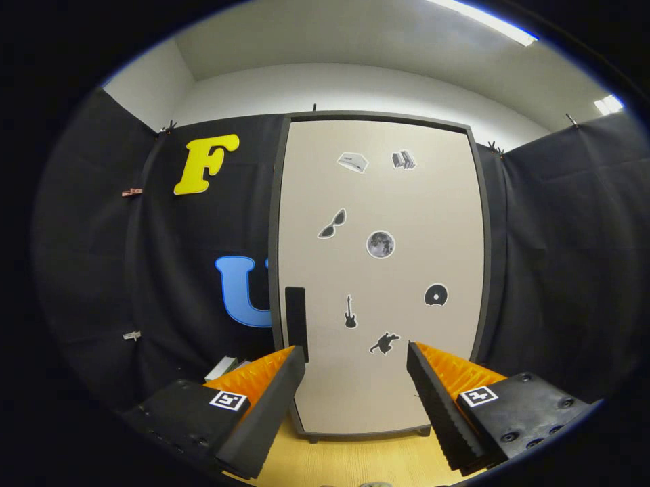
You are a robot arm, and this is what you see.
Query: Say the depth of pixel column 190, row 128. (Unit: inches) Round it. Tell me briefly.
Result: Maybe 31 in.
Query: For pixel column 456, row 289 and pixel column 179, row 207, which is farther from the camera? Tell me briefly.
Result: Pixel column 179, row 207, it's more distant.
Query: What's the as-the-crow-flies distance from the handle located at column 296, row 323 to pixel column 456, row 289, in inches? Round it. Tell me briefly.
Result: Approximately 10 in.
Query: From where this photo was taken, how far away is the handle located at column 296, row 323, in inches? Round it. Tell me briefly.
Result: It's roughly 12 in from the lens.
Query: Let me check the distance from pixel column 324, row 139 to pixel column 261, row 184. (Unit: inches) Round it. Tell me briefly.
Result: 20 in or so.
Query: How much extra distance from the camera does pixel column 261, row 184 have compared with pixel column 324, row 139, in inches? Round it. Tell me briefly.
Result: About 18 in further away.
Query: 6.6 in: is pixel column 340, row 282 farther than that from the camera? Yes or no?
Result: Yes
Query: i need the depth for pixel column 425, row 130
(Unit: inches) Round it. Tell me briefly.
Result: It's roughly 13 in from the lens.
